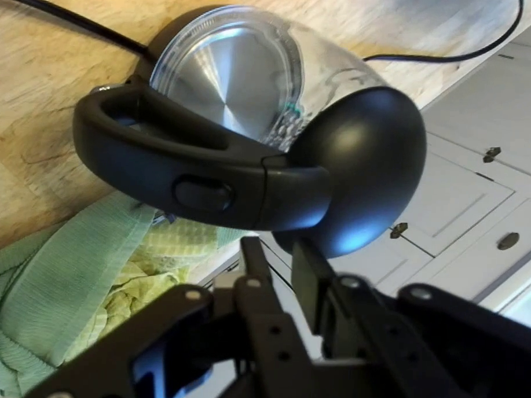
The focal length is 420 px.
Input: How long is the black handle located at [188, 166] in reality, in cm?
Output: Maybe 15 cm.
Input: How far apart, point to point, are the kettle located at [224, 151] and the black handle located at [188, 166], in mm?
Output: The distance is about 26 mm.
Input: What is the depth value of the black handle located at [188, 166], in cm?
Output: Maybe 21 cm.
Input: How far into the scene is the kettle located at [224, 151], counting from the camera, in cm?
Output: The depth is 23 cm.
